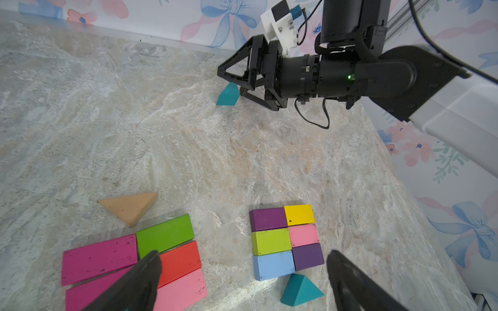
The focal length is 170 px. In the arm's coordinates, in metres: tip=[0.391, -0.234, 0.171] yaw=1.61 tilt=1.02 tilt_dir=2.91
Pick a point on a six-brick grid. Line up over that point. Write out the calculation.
Six-brick grid: pixel (285, 239)
Going straight down, the gripper lands at: (198, 258)
Error right in the picture ≈ 0.131 m
Error up in the picture ≈ 0.023 m
Picture right, in the arm's axes = (cos(yaw), sin(yaw)) = (cos(1.61), sin(1.61)) = (-0.039, 0.999)
Picture up, in the arm's axes = (-sin(yaw), cos(yaw)) = (-0.999, -0.039)
Move = error right · picture right + error up · picture up = 0.131 · (-0.039, 0.999) + 0.023 · (-0.999, -0.039) = (-0.028, 0.130) m
Goal = tip + move = (0.391, -0.234) + (-0.028, 0.130) = (0.363, -0.104) m
Length of the move = √((-0.028)² + 0.130²) = 0.133 m
Lined up to begin with (within 0.02 m)? 0.133 ≥ 0.02, so no
